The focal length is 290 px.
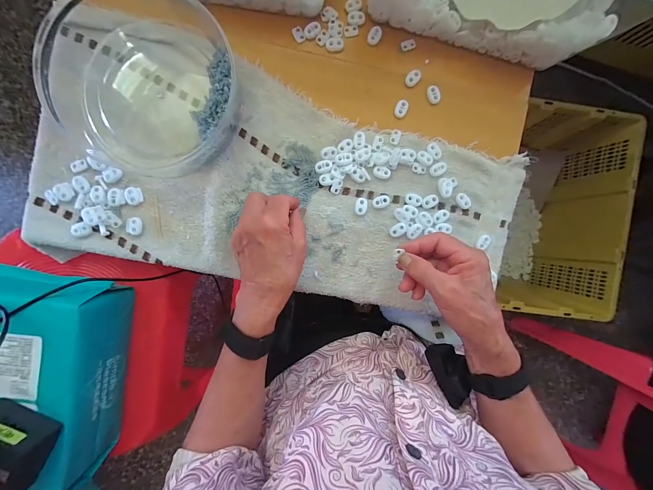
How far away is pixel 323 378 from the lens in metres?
0.355

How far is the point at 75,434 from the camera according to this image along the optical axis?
0.324 meters

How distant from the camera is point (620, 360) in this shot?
62.3 cm

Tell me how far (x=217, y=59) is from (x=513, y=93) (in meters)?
0.382

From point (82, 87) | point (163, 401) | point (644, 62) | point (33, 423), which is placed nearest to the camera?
point (33, 423)

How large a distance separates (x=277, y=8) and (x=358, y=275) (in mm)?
348

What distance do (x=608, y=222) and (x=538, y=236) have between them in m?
0.183

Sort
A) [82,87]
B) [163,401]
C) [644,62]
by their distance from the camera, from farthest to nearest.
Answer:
[644,62]
[163,401]
[82,87]

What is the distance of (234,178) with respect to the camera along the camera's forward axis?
363 mm

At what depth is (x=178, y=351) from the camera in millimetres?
453

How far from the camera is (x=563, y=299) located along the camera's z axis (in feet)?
2.398

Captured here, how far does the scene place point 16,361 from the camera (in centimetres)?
30.5

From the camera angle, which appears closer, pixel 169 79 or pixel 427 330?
pixel 169 79

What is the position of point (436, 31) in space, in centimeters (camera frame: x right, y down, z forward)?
(13.6, -26.5, 35.4)

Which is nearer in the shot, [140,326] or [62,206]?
[62,206]

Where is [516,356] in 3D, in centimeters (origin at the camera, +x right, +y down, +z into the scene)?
(19.6, 11.4, 29.3)

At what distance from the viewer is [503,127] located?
0.385m

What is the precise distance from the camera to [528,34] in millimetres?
326

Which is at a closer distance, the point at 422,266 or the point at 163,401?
the point at 422,266

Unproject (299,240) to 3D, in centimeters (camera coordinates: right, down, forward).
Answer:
(-2.9, -0.5, 31.0)

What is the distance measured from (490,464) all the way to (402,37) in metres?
0.487

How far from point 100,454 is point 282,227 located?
1.305ft

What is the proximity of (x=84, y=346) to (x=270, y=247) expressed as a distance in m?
0.246
